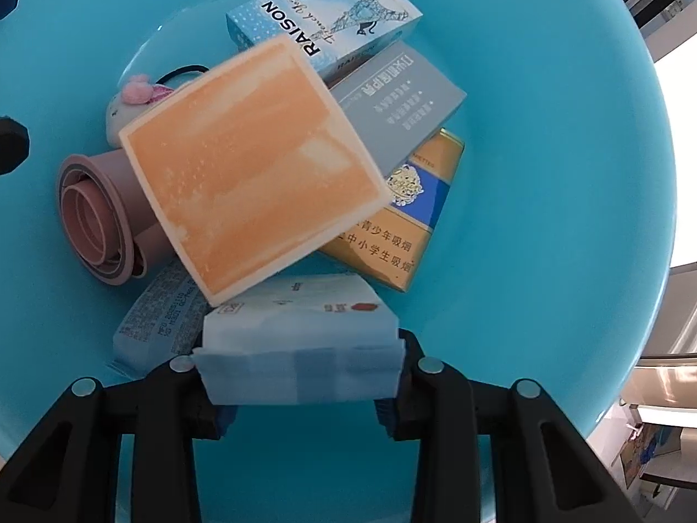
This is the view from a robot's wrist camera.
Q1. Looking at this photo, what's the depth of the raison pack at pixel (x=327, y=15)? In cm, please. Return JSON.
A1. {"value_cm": 14.5}

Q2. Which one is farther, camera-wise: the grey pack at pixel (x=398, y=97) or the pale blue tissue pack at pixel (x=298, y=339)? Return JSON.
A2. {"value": "grey pack"}

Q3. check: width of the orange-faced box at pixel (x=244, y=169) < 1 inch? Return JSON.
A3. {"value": false}

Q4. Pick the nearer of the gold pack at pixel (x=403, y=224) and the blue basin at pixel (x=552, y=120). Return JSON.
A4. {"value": "blue basin"}

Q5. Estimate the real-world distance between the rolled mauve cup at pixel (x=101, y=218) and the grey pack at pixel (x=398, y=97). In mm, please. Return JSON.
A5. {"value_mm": 134}

